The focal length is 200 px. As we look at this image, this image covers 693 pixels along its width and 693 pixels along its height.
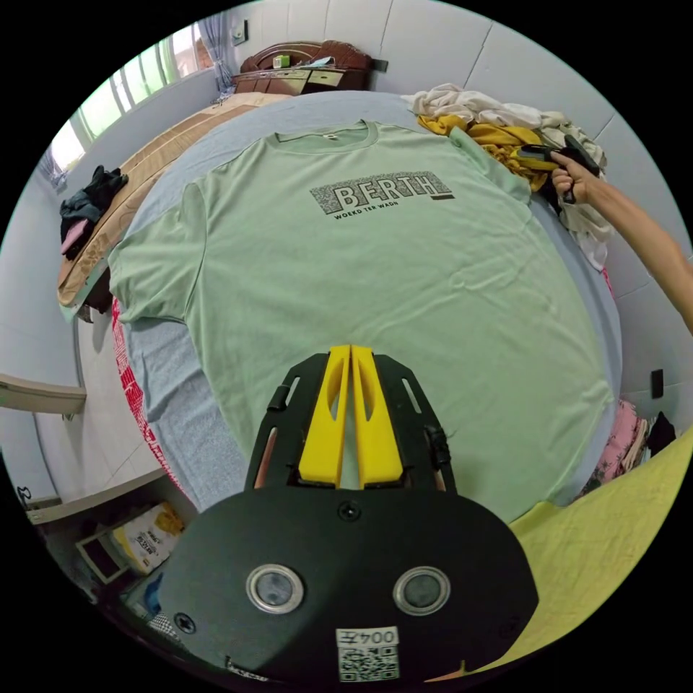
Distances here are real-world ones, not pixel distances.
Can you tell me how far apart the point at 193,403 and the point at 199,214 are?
8.94 inches

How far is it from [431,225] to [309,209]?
150 mm

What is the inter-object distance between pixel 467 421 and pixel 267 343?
0.203 meters

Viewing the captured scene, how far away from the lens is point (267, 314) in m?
0.176

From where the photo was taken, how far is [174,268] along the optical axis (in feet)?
0.545

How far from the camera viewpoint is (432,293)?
0.638 feet

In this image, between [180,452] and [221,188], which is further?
[221,188]

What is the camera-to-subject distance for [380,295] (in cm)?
18.9

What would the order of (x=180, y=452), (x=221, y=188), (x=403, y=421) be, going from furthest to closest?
(x=221, y=188) > (x=180, y=452) > (x=403, y=421)

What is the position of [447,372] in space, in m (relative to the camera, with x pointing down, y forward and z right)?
(0.020, 0.181, 0.095)

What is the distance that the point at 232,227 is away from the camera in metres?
0.188

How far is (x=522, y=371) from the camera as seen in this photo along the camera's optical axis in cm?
18.8

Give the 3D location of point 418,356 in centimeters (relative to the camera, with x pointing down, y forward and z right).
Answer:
(0.4, 18.1, 6.4)

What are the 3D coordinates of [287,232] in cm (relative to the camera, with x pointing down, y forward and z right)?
(-13.0, 19.4, -6.7)

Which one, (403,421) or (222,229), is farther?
(222,229)

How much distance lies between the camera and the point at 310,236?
0.195 metres

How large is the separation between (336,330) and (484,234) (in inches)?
10.03

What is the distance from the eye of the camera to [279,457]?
2.51 inches

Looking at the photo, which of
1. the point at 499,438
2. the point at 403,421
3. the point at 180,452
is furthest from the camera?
the point at 499,438

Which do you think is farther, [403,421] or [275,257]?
[275,257]

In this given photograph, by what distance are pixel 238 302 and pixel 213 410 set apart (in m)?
0.104

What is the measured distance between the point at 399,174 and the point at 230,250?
260mm

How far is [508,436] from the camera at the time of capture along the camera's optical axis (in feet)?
0.570
